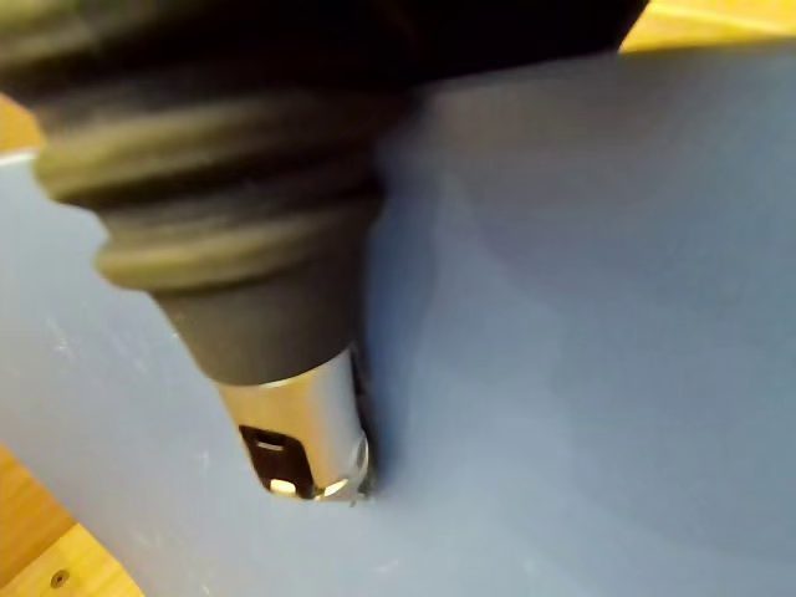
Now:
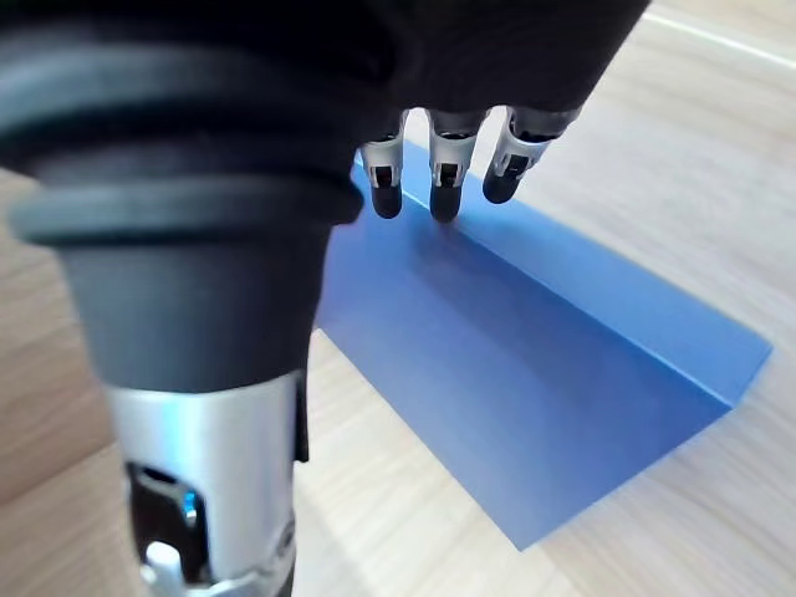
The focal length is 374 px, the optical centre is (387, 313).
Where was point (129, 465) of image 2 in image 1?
on the gripper
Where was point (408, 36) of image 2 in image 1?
on the gripper
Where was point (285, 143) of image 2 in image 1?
on the gripper
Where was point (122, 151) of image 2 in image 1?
on the gripper
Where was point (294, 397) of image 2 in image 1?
on the gripper
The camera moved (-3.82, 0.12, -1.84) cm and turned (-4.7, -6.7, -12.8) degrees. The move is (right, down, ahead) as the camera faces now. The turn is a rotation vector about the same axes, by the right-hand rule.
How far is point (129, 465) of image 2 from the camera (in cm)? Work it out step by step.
Same point in image 1: it moves with the camera, so can't triangulate
Depth ~ 6.1 cm
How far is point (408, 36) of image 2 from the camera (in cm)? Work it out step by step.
Same point in image 1: it moves with the camera, so can't triangulate
Depth ~ 5.3 cm
